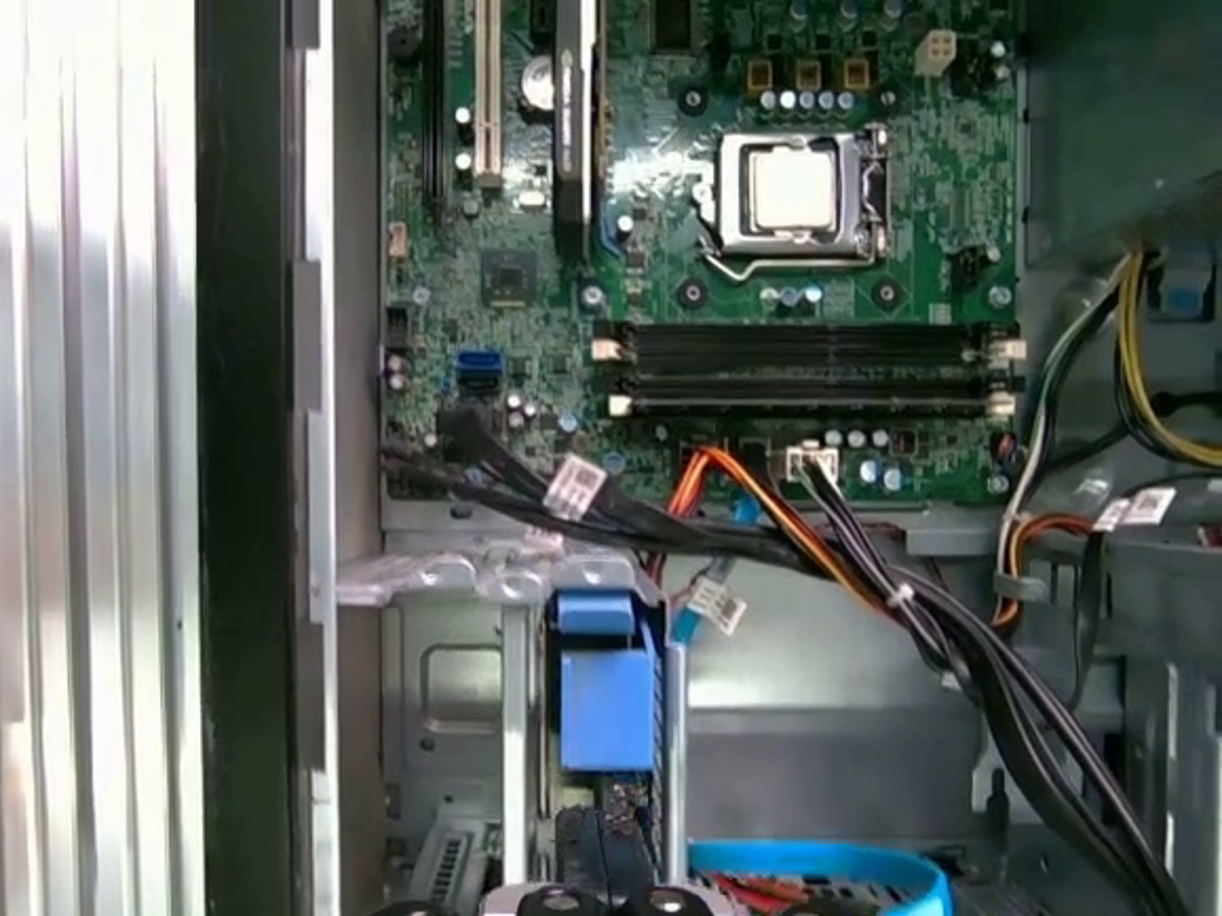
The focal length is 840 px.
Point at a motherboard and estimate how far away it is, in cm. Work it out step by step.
Location: (689, 222)
Edges: (387, 253), (1016, 253)
Apparent size = 1016 - 387 = 629 px
True size ≈ 24.3 cm
Distance from the camera = focal length · true size / apparent size = 840 · 24.3 / 629 = 32.5 cm
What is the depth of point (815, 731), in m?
0.34
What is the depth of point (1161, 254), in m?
0.31
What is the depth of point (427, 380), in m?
0.32
